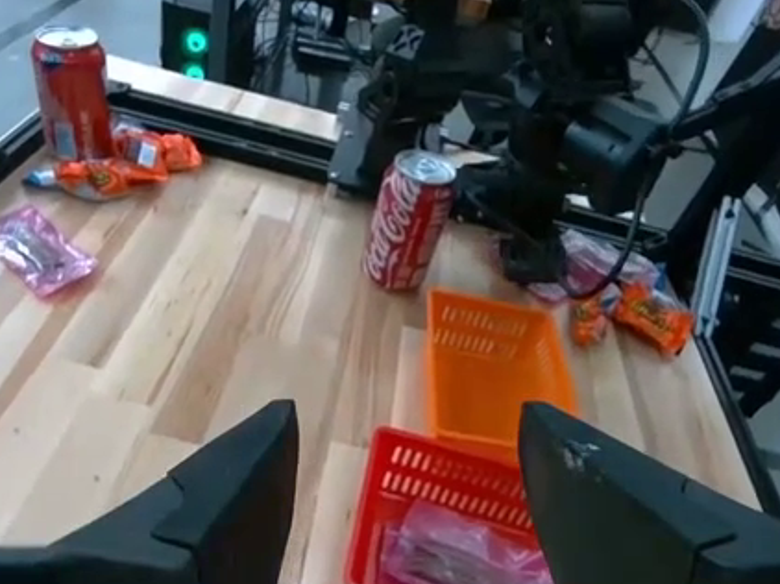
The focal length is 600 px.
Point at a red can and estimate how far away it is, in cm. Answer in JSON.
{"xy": [67, 48], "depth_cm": 54.4}
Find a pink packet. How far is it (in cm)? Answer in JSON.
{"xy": [21, 237], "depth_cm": 52.8}
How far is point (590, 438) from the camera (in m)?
0.087
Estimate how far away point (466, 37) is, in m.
0.580
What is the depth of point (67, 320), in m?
0.476
